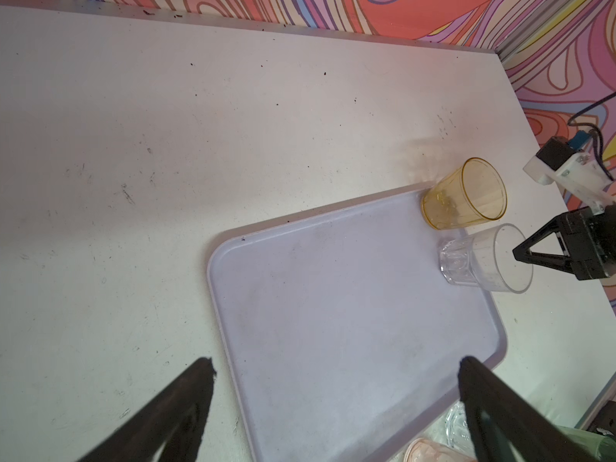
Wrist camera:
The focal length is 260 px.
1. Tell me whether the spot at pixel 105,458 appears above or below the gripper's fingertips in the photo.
below
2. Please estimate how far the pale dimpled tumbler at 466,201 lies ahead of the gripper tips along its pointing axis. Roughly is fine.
approx. 0.24 meters
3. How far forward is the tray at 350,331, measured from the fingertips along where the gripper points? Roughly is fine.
approx. 0.17 meters
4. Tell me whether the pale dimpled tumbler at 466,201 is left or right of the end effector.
right
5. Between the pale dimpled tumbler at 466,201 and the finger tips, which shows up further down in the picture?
the finger tips
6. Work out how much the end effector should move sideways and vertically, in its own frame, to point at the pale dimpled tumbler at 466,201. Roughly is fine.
right 0.17 meters, down 0.03 meters
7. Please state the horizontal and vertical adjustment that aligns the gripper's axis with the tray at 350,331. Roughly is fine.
right 0.02 meters, down 0.16 meters
